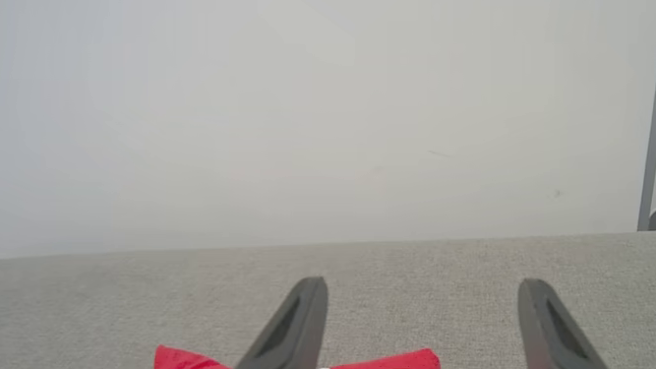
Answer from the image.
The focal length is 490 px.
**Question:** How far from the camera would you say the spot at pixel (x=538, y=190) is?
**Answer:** The camera is 574mm from the spot at pixel (x=538, y=190).

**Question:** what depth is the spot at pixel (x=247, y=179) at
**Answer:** It's about 687mm away.

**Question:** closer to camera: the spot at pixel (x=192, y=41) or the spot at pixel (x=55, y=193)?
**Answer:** The nearer one is the spot at pixel (x=192, y=41).

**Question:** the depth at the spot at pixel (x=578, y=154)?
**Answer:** That's 541mm.

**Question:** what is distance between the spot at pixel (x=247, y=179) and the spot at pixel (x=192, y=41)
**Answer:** Best guess: 185mm.

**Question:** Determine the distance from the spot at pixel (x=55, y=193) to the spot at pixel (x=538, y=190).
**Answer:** About 697mm apart.

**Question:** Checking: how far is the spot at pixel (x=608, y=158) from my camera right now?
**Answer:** Roughly 531mm.

